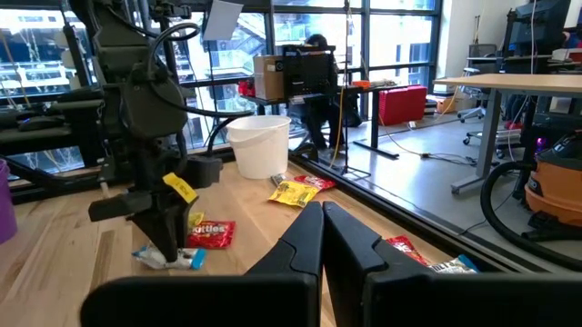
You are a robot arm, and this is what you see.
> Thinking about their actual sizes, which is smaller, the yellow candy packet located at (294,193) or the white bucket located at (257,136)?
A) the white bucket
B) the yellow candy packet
B)
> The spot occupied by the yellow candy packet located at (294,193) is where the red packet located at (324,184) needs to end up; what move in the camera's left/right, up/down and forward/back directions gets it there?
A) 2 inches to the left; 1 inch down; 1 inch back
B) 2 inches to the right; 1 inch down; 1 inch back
A)
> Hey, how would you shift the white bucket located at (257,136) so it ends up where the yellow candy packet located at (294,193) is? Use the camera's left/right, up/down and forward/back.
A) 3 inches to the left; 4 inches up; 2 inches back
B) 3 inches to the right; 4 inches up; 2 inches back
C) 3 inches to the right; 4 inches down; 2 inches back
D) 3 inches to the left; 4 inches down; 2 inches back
C)
